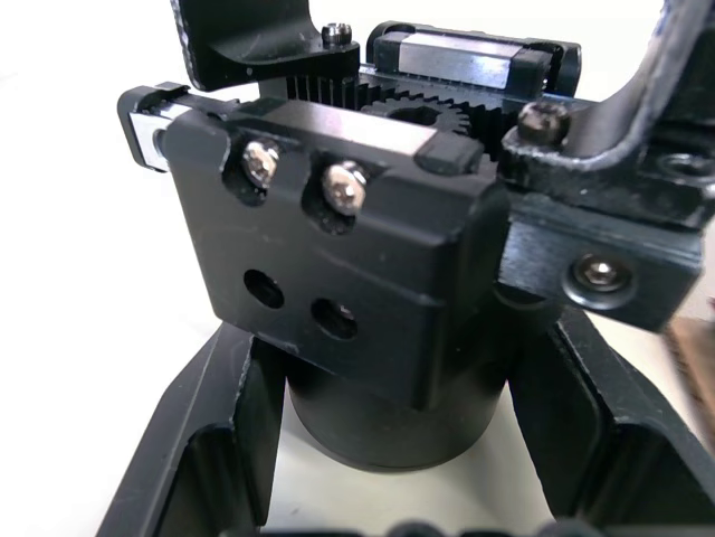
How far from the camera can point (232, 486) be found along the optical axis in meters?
0.062

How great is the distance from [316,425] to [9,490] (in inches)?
2.42

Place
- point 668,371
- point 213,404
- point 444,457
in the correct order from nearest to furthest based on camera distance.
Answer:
1. point 213,404
2. point 444,457
3. point 668,371

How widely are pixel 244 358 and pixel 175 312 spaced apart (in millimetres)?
59

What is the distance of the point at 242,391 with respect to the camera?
6.2cm

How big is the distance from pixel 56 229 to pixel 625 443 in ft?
0.539

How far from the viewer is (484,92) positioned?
0.228 feet

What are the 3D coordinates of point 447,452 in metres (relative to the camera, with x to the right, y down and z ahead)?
(0.016, 0.034, 0.079)

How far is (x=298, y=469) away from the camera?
87mm

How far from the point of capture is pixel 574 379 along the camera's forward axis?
62mm

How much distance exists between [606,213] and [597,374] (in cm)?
2.6

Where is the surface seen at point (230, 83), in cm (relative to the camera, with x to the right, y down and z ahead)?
(-1.9, -2.7, 6.4)

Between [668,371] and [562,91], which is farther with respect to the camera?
[668,371]

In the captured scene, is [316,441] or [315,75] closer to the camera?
[315,75]

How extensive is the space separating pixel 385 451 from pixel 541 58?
68mm

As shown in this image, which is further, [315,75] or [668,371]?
[668,371]

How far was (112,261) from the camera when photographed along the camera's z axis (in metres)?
0.132

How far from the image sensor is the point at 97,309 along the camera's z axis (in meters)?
0.118

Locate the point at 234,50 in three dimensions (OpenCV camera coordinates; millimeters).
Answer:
(-18, -31, 63)

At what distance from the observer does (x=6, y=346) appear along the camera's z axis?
0.356 feet

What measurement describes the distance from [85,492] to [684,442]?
101mm

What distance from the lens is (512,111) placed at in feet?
0.202

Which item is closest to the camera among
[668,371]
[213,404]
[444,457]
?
[213,404]
